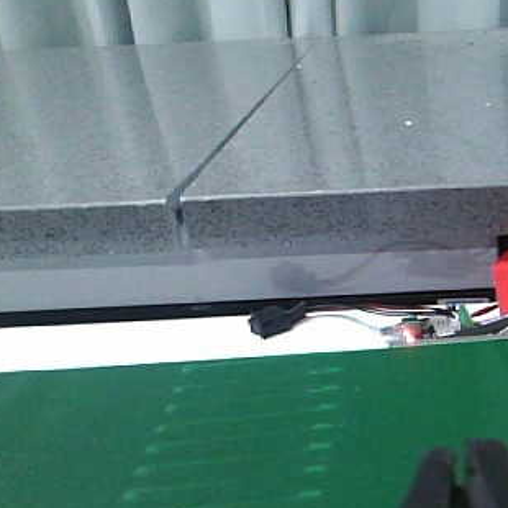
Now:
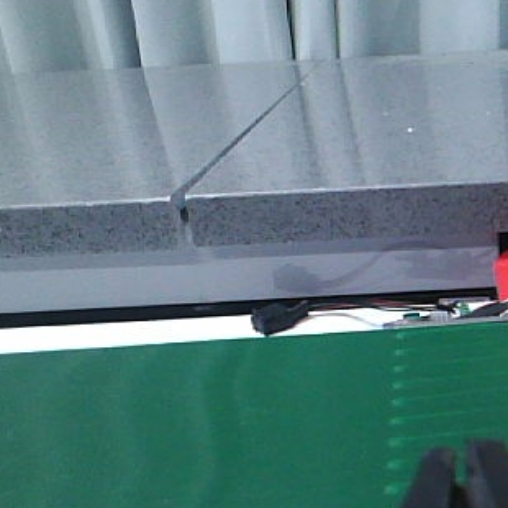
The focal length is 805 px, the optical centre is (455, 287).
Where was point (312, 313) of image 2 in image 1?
[310, 315]
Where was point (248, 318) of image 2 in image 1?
[245, 319]
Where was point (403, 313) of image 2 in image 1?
[402, 317]
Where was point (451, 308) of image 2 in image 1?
[450, 313]
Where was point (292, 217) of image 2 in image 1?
[289, 219]
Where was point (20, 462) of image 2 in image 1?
[18, 494]
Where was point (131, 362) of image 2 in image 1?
[129, 382]
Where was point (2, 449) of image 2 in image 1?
[0, 479]
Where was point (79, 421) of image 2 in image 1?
[77, 449]
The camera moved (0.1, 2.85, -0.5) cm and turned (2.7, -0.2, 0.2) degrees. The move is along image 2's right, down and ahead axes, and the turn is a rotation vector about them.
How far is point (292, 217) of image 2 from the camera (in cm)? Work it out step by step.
Match in image 1: (289, 219)
Lens distortion: small
With the camera's turn undone = (289, 219) rotated by (-2.7, 0.2, -0.2) degrees = (292, 258)
Disparity in y = 258 - 217 = 41 px
Pixels from centre = 258 - 287 = -29 px
Depth = (focal length * move down - pixels from centre * move ahead) / disparity = (805 * 2.85 - (-29) * (-0.5)) / 41 = (2294.25 - 14.5) / 41 = 2279.75 / 41 = 55.6 cm
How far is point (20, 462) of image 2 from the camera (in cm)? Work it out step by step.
Match in image 1: (18, 494)
Lens distortion: too large to triangulate
Estimated depth: about 33.2 cm
